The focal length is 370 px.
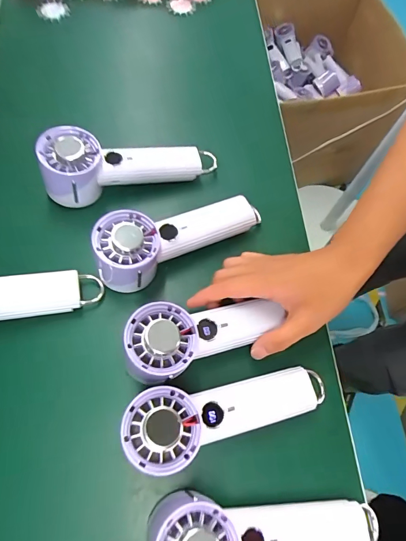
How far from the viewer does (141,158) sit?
0.422 metres

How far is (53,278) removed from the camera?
37.0 centimetres

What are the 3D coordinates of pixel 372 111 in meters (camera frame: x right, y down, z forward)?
(0.472, -0.441, 1.018)

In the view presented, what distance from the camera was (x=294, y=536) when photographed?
0.961 ft

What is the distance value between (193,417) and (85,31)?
1.914 ft

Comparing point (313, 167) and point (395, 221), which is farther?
point (313, 167)

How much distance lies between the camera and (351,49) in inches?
53.61

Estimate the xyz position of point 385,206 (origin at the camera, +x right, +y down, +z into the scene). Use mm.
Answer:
(162, -57, 325)

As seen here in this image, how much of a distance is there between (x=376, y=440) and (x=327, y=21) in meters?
1.365

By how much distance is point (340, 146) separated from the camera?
3.743 feet

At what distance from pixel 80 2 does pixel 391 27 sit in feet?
4.273

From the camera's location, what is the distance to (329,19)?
4.089 ft

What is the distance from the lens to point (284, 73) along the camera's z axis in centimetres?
119.2

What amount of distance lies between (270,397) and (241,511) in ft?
0.309

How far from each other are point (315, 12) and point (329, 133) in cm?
49.4

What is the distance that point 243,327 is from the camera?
1.149 feet

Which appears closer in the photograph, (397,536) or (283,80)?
(397,536)

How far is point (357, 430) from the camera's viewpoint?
1096 millimetres

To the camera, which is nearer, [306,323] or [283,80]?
[306,323]

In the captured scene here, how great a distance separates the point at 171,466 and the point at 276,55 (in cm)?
133.9

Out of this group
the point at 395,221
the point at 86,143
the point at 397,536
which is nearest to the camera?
the point at 395,221

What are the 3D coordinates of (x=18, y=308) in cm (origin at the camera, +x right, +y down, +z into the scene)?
(-17.7, 3.6, 35.1)

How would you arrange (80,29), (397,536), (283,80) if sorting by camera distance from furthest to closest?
(283,80) > (397,536) > (80,29)
